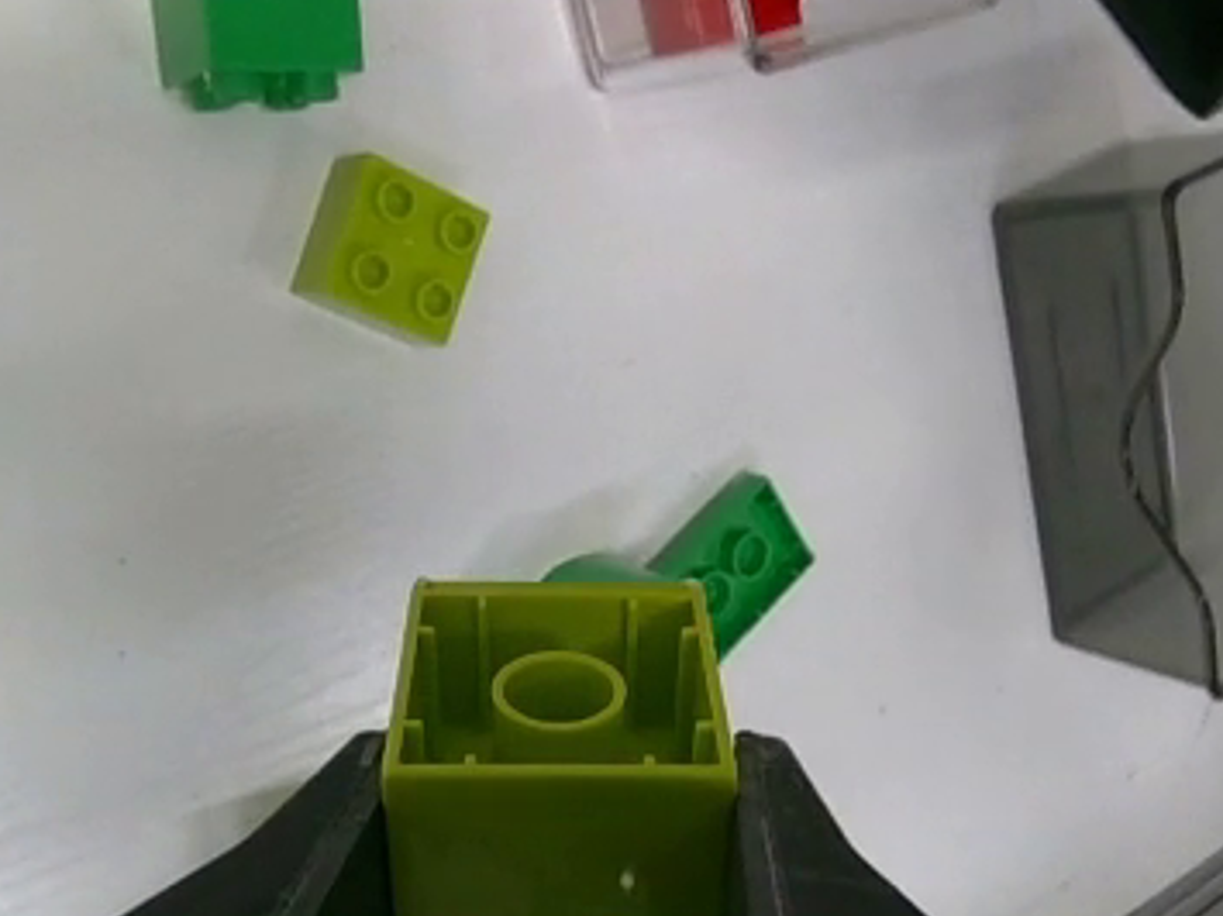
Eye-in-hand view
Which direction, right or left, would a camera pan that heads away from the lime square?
right
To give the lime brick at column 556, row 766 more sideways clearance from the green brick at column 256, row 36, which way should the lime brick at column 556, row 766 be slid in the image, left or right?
right
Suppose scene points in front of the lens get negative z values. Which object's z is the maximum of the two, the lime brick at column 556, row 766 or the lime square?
the lime brick
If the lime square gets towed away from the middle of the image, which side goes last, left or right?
right
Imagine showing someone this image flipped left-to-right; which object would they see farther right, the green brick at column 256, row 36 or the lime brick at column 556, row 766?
the green brick
